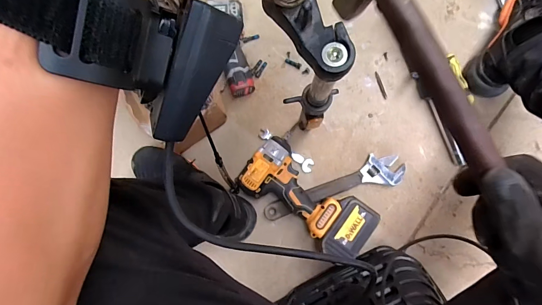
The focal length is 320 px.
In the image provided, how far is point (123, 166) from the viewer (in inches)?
25.80

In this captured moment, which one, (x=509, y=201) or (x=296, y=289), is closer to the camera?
(x=509, y=201)

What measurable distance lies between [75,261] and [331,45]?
10.53 inches

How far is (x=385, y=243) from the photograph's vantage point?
0.63 meters

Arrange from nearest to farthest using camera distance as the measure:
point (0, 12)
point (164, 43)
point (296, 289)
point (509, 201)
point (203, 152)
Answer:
point (0, 12) → point (164, 43) → point (509, 201) → point (296, 289) → point (203, 152)

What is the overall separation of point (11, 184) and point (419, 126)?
673 millimetres

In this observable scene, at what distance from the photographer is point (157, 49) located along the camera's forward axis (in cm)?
14.0

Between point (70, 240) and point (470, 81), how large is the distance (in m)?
0.72

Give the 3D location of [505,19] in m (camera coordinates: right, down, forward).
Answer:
(0.472, -0.268, 0.638)

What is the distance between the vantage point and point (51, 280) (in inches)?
4.86

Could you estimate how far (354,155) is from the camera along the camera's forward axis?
2.136 feet

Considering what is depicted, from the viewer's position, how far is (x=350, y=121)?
65.8 centimetres

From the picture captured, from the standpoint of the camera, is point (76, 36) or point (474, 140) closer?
point (76, 36)

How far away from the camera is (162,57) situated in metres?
0.14

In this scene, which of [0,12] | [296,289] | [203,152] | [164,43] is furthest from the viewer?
[203,152]

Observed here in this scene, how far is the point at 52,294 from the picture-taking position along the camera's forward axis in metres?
0.12

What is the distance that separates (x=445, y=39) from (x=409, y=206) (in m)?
0.36

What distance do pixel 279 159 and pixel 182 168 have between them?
0.597ft

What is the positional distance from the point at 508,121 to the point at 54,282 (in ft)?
2.58

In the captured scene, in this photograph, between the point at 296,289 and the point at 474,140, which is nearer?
the point at 474,140

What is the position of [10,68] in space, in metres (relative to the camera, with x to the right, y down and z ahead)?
(-0.080, -0.026, 0.099)

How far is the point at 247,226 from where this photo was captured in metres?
0.61

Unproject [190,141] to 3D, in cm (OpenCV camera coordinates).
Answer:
(-17.1, -2.3, 67.2)
